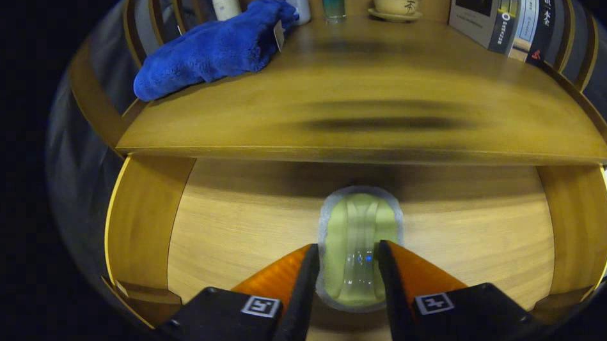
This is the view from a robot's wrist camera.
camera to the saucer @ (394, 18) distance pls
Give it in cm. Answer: 22.0
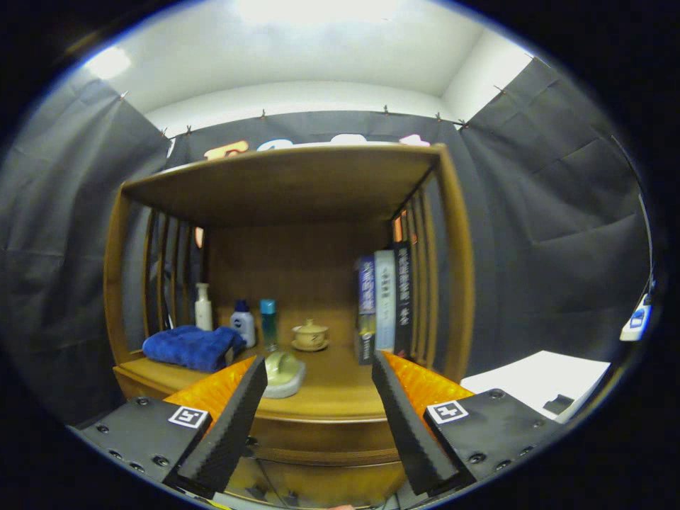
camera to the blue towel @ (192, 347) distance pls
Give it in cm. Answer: 33.5
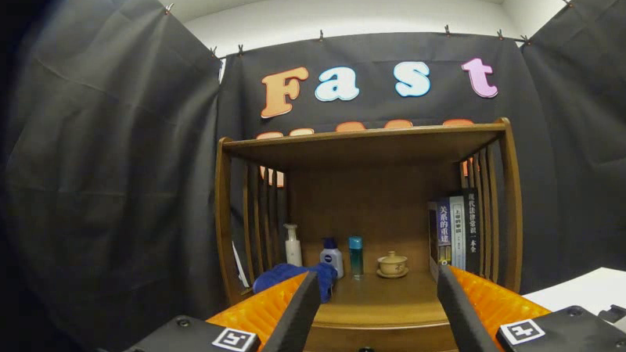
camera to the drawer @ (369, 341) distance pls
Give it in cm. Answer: 38.4
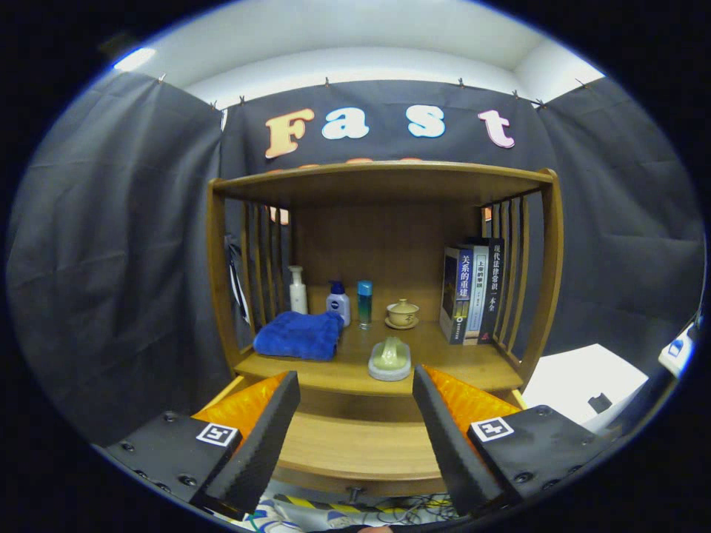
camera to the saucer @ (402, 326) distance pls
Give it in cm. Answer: 63.2
